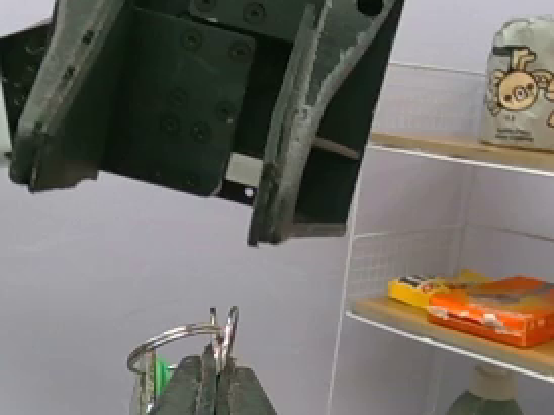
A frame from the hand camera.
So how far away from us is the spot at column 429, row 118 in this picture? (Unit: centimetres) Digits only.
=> 86.2
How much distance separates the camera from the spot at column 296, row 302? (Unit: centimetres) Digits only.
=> 85.6
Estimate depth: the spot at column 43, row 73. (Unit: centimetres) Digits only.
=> 17.7
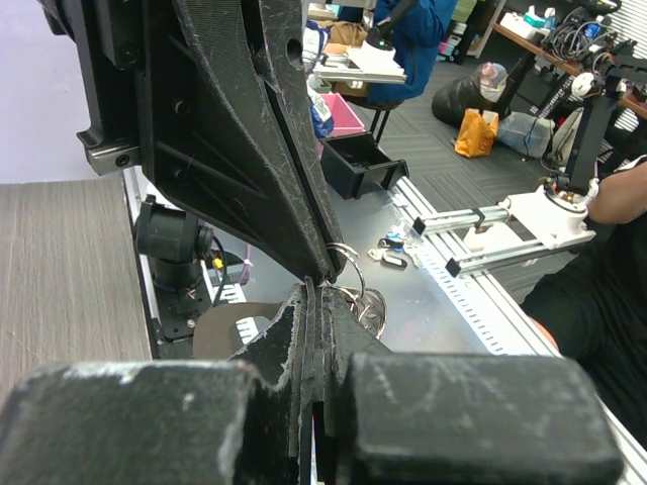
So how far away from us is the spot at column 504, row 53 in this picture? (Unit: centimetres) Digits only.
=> 360.6
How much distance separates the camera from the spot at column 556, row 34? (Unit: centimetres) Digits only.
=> 237.7
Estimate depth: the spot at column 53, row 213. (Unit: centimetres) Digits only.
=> 61.0
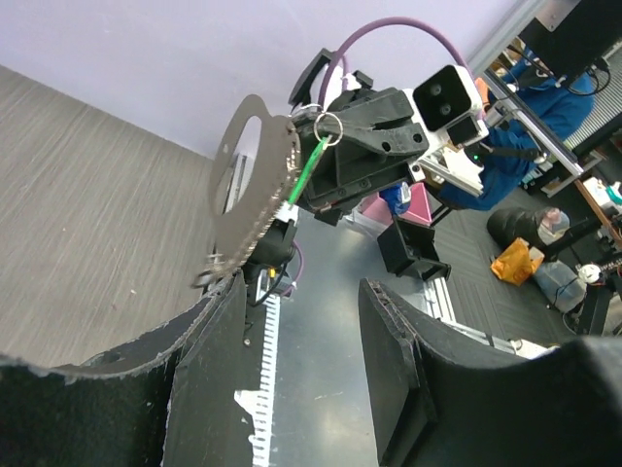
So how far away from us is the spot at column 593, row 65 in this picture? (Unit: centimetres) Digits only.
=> 70.2
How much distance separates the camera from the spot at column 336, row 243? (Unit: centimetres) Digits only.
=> 85.4
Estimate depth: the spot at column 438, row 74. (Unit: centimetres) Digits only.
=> 29.9
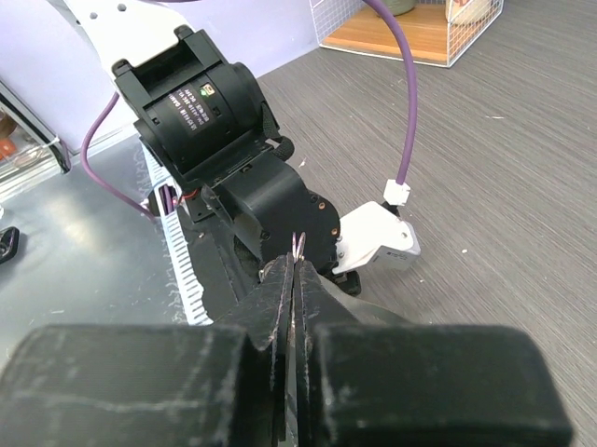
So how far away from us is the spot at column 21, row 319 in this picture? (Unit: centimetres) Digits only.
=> 53.5
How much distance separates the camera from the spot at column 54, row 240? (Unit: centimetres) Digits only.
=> 63.0
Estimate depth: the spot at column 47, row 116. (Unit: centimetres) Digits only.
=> 73.7
